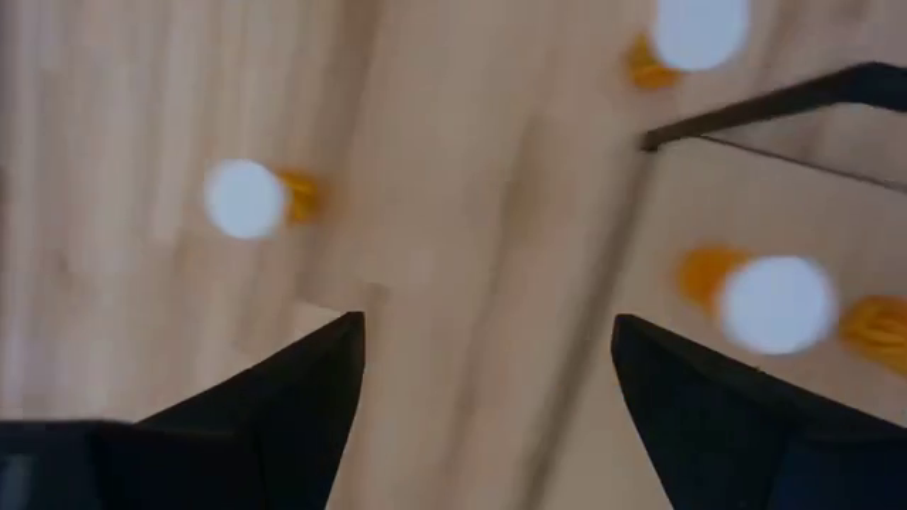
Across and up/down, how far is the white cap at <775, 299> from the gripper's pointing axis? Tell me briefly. Shift 13.5 cm to the right and 3.3 cm down.
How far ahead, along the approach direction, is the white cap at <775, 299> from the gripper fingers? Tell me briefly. Around 9.2 cm to go.
